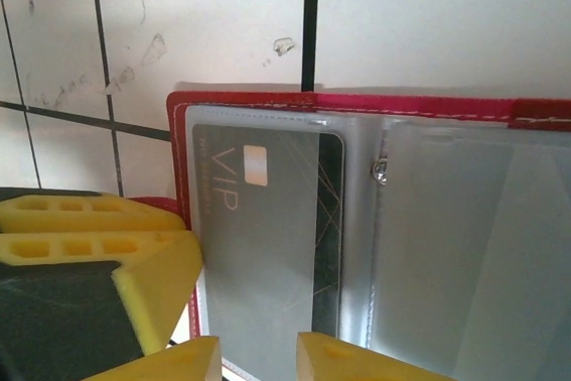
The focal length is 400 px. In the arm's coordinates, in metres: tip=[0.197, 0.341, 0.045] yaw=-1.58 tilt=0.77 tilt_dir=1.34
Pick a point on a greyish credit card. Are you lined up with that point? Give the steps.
Greyish credit card: pixel (268, 194)
Where the gripper would land if it went straight down: (319, 311)
Error right in the picture: about -0.018 m
Error up in the picture: about 0.031 m
Picture right, in the arm's axes = (cos(yaw), sin(yaw)) = (cos(-1.58), sin(-1.58)) = (-0.009, -1.000)
Picture up, in the arm's axes = (-sin(yaw), cos(yaw)) = (1.000, -0.009)
Move = error right * picture right + error up * picture up = -0.018 * (-0.009, -1.000) + 0.031 * (1.000, -0.009) = (0.031, 0.018) m
Goal = tip + move = (0.197, 0.341) + (0.031, 0.018) = (0.228, 0.359) m
Length of the move = sqrt(0.031^2 + 0.018^2) = 0.036 m
Lined up (within 0.02 m)? 0.036 >= 0.02, so no
